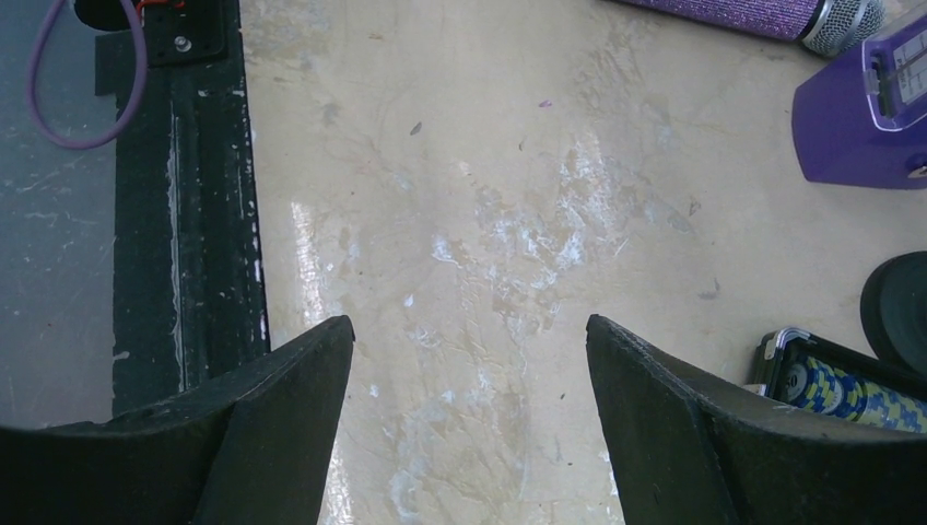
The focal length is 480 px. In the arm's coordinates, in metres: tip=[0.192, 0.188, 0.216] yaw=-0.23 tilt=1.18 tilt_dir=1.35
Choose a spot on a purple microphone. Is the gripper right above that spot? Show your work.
Purple microphone: at (832, 24)
Spot straight below the gripper: (472, 409)
Error right in the picture ≈ 0.294 m
Error up in the picture ≈ 0.296 m
Picture right, in the arm's axes = (cos(yaw), sin(yaw)) = (cos(-0.23), sin(-0.23)) = (0.974, -0.228)
Picture up, in the arm's axes = (-sin(yaw), cos(yaw)) = (0.228, 0.974)
Move = error right × picture right + error up × picture up = 0.294 × (0.974, -0.228) + 0.296 × (0.228, 0.974) = (0.354, 0.221) m
Goal = tip + move = (0.192, 0.188) + (0.354, 0.221) = (0.546, 0.409) m
Length of the move = √(0.354² + 0.221²) = 0.417 m
Lined up (within 0.02 m)? 0.417 ≥ 0.02, so no
